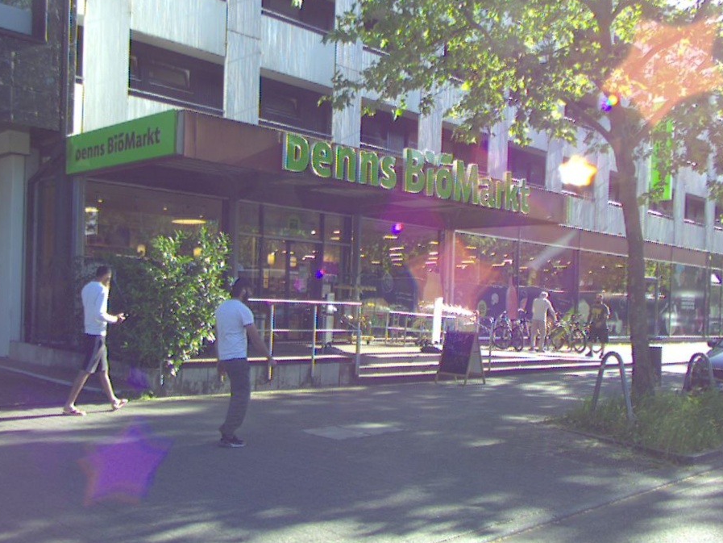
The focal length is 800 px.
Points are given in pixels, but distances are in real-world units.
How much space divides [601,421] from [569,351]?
13.0 metres

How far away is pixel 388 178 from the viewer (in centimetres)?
1541

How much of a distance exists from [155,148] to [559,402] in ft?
23.9

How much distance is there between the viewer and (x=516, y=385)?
1526 centimetres

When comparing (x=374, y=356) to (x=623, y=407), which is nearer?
(x=623, y=407)

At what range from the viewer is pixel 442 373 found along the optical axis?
16.4 metres

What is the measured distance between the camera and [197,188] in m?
16.5

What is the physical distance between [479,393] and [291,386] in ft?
10.1

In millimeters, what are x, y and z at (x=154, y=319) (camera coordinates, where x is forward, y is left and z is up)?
(11019, 2929, -654)

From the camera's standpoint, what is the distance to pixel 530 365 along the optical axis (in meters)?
18.9

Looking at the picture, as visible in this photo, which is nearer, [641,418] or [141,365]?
[641,418]

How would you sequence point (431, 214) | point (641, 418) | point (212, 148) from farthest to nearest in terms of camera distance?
point (431, 214), point (212, 148), point (641, 418)

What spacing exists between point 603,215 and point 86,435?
30.4 metres

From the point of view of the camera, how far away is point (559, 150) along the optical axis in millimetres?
32416

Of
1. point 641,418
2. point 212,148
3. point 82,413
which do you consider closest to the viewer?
point 82,413

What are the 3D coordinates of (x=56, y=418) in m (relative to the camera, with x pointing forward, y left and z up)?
(8.67, 3.47, -1.61)

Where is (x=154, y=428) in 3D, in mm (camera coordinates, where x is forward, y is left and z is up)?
(8374, 2235, -1629)

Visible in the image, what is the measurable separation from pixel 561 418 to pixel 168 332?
5.44 m

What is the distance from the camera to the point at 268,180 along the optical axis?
16998 mm

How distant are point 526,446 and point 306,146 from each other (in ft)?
22.4

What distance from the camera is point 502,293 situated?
25.4 metres

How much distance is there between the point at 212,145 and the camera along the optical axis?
1232 cm

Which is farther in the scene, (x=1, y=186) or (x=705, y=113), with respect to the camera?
(x=1, y=186)
